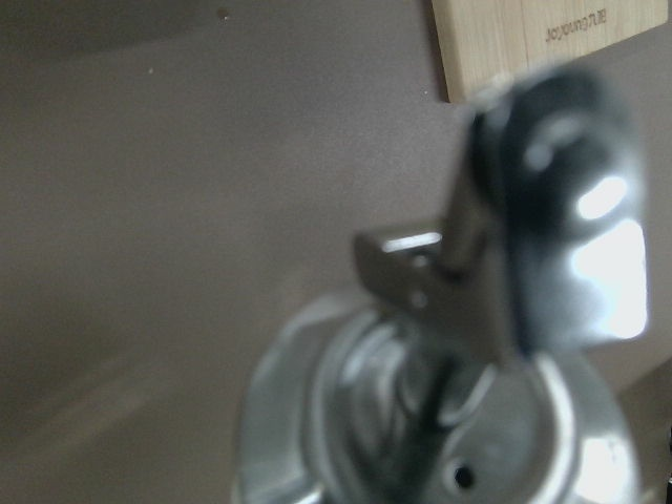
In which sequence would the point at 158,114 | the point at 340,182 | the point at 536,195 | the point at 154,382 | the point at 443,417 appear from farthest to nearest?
the point at 340,182
the point at 154,382
the point at 158,114
the point at 443,417
the point at 536,195

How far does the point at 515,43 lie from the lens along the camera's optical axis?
343 millimetres

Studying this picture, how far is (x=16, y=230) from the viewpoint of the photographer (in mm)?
240

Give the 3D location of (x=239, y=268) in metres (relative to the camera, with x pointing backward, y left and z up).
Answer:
(-0.302, 0.061, -0.011)

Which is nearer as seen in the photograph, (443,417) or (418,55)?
(443,417)

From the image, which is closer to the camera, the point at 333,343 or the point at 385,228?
the point at 333,343

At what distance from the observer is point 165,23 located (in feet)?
0.82

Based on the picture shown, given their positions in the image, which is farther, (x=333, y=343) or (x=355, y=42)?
(x=355, y=42)

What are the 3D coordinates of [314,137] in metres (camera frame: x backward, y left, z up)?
(-0.305, 0.014, 0.071)

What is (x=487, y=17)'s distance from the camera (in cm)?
32.6

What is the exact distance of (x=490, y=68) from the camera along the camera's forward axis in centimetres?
33.8

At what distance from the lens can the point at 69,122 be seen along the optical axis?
24.0 centimetres

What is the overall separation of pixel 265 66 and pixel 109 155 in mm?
99

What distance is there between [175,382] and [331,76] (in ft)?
0.70

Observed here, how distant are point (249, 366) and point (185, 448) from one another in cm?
6.5

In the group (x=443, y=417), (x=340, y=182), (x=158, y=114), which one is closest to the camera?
(x=443, y=417)

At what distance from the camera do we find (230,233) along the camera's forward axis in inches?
11.55

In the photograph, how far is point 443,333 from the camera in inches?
5.47

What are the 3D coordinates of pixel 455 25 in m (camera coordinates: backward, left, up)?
(-0.317, -0.077, 0.147)

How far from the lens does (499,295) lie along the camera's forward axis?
113mm

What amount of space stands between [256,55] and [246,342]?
176mm

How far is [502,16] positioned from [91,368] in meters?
0.34

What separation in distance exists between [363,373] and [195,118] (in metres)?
0.17
